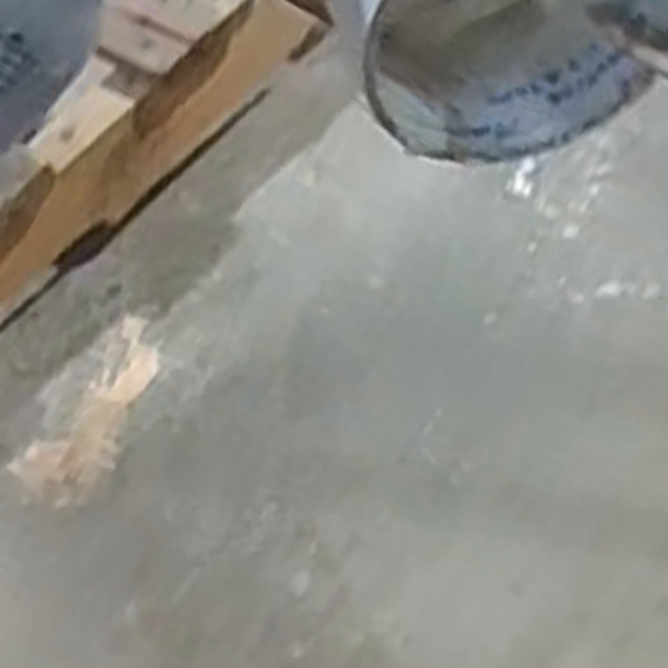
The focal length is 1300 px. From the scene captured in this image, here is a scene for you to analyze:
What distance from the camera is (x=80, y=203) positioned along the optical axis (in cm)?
86.1

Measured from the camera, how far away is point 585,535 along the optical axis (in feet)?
2.367

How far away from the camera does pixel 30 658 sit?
727mm

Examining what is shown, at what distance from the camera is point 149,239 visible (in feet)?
3.002

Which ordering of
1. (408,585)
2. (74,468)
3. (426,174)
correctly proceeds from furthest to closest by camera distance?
(426,174) > (74,468) > (408,585)

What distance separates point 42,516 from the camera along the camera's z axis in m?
0.789

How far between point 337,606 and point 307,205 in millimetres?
319

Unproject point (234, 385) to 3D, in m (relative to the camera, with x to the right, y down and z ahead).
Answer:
(-0.062, 0.033, 0.826)

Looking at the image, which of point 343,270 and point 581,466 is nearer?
point 581,466

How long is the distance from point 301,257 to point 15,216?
0.617 ft

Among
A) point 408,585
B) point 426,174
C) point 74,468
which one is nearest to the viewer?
point 408,585

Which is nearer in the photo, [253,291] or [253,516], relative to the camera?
[253,516]

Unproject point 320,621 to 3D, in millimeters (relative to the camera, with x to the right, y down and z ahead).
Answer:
(-8, 159, 713)

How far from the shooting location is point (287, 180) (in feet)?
3.098

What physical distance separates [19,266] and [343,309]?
205 mm

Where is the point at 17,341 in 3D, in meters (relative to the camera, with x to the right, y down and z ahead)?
(-0.206, 0.006, 0.874)

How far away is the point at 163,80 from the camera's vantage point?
0.869 meters

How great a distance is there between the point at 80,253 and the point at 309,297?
6.20 inches

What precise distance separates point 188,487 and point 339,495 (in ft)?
0.298

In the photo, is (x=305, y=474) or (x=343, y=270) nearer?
(x=305, y=474)

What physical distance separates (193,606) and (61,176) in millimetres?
285

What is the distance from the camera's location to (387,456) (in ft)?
2.548

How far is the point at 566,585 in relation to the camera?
2.316 ft
